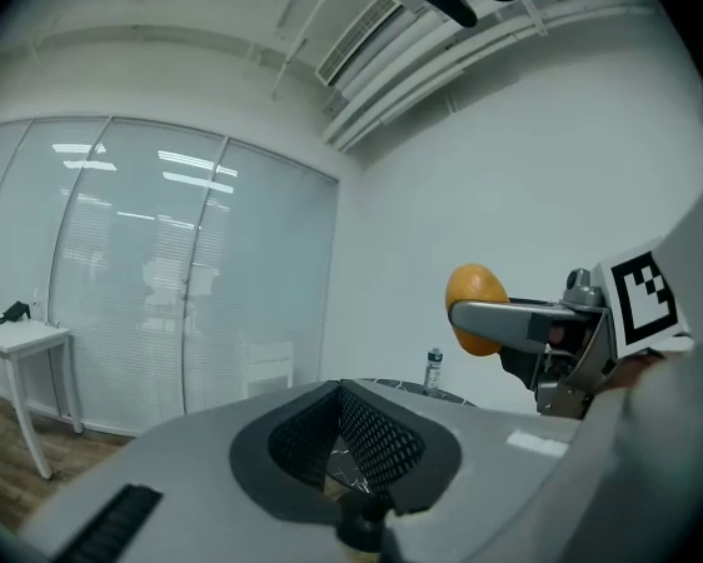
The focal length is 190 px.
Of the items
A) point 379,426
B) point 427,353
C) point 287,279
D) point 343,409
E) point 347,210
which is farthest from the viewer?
point 347,210

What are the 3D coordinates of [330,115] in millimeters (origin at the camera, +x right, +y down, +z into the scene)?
(-221, -1977, 1819)

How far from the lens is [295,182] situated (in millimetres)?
1567

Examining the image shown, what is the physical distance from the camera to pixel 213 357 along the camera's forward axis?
1.08m

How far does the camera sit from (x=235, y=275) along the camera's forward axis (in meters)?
1.23

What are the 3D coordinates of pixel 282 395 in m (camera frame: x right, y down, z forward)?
(-0.033, 0.055, 0.079)

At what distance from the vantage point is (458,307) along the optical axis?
143mm

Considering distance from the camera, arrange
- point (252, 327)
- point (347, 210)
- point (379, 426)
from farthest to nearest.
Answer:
point (347, 210) → point (252, 327) → point (379, 426)

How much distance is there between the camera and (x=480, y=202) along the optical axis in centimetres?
95.2

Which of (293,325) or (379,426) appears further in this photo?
(293,325)

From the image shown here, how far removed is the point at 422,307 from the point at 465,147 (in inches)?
45.54

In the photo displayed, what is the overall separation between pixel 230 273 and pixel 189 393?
92.5 centimetres

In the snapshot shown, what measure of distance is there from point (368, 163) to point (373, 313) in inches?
67.40

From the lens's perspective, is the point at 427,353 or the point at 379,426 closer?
the point at 379,426

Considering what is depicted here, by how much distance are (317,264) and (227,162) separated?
1.17 metres

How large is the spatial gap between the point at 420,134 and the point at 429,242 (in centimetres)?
107.8

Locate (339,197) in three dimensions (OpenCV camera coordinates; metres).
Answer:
(-0.115, -0.857, 1.818)

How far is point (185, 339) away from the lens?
3.230 ft

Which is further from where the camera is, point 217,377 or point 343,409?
point 217,377

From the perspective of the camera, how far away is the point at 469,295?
0.482 ft

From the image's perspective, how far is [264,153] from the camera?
1397 millimetres

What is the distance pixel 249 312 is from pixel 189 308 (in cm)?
42.5

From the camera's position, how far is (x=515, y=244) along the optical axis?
77.7 cm
